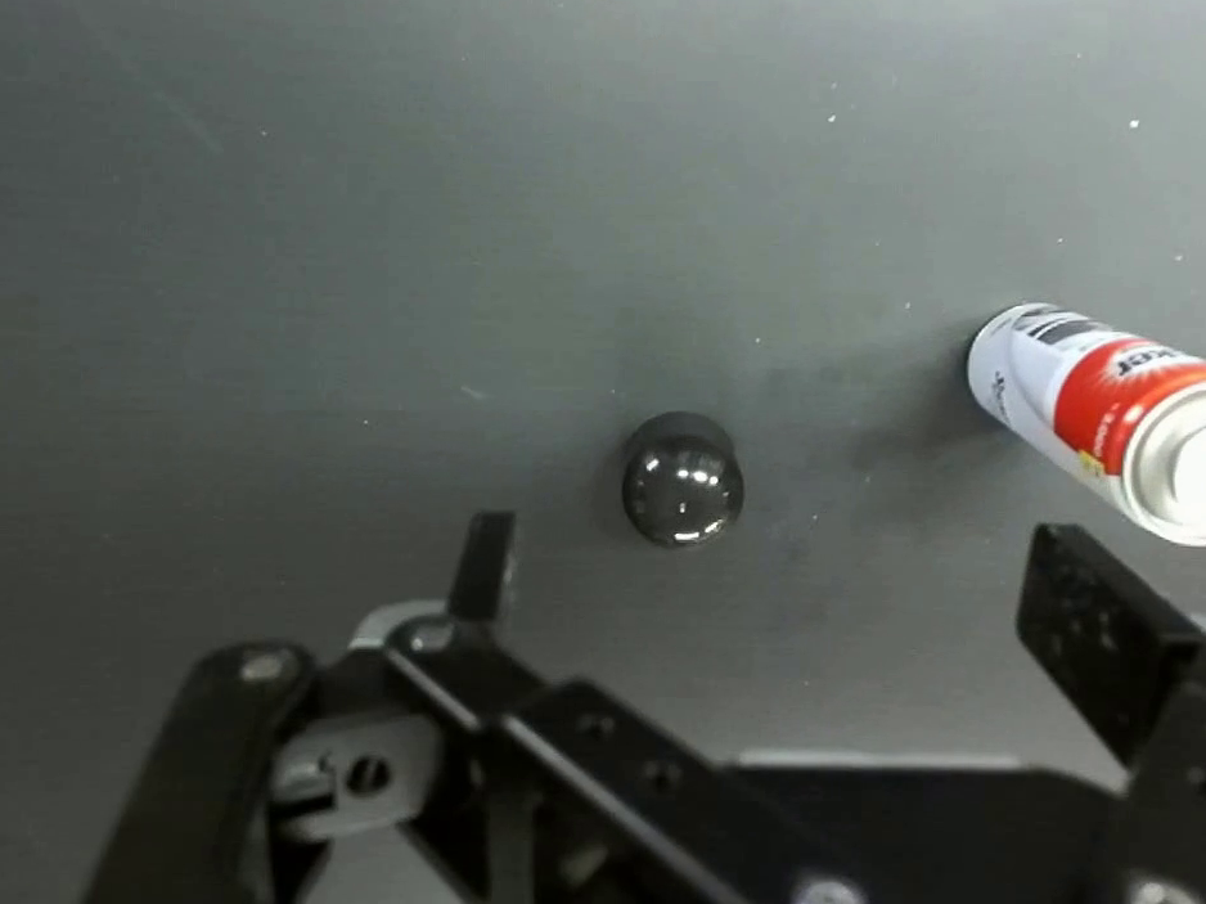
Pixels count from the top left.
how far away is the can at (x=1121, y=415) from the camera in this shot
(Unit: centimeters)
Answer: That's 28.6 cm.
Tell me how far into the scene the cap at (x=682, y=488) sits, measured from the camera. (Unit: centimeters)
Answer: 38.9 cm, roughly.
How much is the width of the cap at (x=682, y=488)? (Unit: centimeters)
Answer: I'd estimate 5.0 cm.
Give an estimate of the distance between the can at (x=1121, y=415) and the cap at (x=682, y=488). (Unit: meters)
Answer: I'd say 0.163 m.
